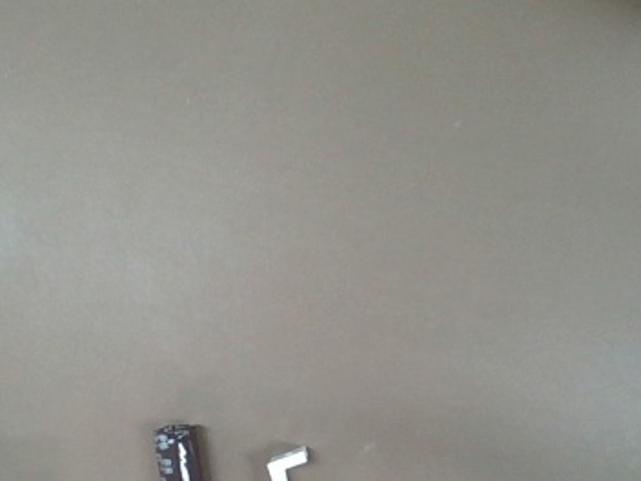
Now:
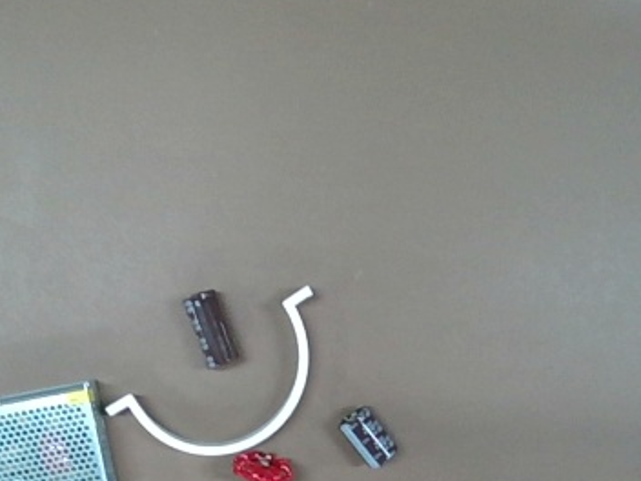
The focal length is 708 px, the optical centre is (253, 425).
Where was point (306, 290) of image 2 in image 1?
[301, 455]
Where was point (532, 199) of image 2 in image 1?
[604, 405]
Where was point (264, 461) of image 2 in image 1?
out of view
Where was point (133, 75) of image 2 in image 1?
[153, 147]
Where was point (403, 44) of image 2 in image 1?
[489, 184]
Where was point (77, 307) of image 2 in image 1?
[25, 404]
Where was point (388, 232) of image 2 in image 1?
[419, 404]
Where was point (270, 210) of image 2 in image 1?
[282, 345]
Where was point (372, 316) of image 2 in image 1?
out of view
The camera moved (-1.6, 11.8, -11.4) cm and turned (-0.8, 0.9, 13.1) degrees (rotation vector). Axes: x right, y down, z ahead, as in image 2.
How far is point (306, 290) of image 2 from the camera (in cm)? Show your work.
Match in image 1: (301, 455)
Lens distortion: small
Without the rotation = (301, 455) rotated by (0.8, -0.9, -13.1) degrees = (294, 435)
Shift in y = 435 - 290 = 145 px
Pixels from centre = 435 - 425 = 10 px
Depth = (focal length · move down - pixels from centre · move ahead) / shift = (708 · 11.8 - 10 · (-11.4)) / 145 = (8354.4 - (-114)) / 145 = 8468.4 / 145 = 58.4 cm
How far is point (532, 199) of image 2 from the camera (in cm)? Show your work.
Match in image 1: (604, 405)
Lens distortion: small
Without the rotation = (604, 405) rotated by (0.8, -0.9, -13.1) degrees = (576, 318)
Shift in y = 318 - 199 = 119 px
Pixels from centre = 318 - 425 = -107 px
Depth = (focal length · move down - pixels from centre · move ahead) / shift = (708 · 11.8 - (-107) · (-11.4)) / 119 = (8354.4 - 1219.8) / 119 = 7134.6 / 119 = 60.0 cm
